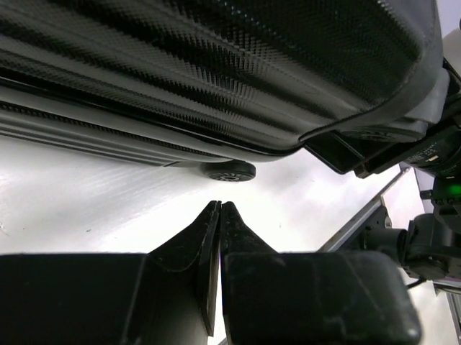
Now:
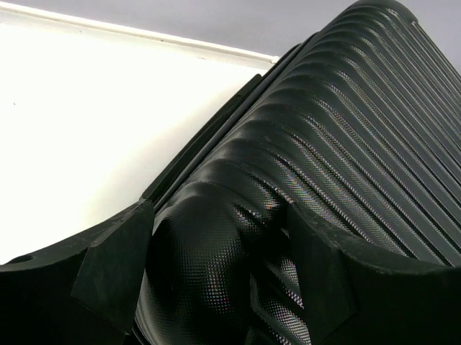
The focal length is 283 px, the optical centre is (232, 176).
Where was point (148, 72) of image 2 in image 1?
out of view
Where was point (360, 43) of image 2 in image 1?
out of view
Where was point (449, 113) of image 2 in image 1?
out of view
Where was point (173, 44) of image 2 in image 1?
out of view
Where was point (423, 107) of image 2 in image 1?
out of view
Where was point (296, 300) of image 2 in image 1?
moved
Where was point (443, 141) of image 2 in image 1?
out of view
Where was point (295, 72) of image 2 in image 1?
out of view
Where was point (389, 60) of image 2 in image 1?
out of view
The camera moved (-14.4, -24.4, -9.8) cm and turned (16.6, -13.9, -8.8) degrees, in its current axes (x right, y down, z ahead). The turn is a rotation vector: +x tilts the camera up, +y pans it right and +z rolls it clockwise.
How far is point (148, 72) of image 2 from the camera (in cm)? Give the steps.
In image 1: out of view, so can't triangulate
Estimated depth ≈ 37.3 cm
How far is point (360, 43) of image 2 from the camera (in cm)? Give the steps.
In image 1: out of view, so can't triangulate
Estimated depth ≈ 22.4 cm
